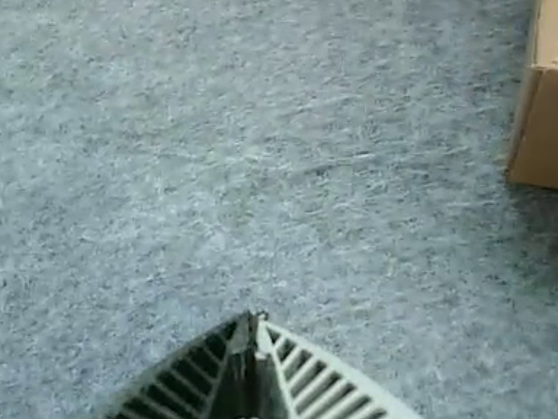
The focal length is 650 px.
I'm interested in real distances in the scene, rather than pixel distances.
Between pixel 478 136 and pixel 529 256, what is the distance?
0.138 feet

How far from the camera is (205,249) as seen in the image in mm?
198

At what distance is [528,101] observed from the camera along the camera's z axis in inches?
6.21

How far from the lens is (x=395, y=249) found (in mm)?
187

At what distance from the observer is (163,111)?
8.94 inches

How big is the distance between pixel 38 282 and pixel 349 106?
0.112 metres

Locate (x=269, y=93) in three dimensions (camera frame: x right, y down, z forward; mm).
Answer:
(-3, -39, 223)

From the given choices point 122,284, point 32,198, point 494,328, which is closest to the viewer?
point 494,328

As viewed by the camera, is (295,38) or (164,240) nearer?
(164,240)

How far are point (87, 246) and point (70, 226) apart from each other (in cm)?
1.1

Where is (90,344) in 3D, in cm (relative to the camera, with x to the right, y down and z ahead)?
(-5.4, 3.9, 19.0)

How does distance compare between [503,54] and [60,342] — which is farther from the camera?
[503,54]

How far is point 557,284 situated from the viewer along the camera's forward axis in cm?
17.5

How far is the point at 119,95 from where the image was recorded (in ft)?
0.768

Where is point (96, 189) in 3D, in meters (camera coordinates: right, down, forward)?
(-0.060, -0.006, 0.216)

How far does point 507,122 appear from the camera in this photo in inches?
7.92

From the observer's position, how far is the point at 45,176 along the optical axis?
0.222 meters

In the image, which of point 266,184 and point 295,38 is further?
point 295,38

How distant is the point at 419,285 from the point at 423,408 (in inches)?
1.31

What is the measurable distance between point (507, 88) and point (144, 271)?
0.127m

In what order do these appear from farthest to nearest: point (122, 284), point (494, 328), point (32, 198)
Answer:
point (32, 198)
point (122, 284)
point (494, 328)

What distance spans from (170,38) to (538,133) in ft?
0.451

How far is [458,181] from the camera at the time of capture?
0.638 feet
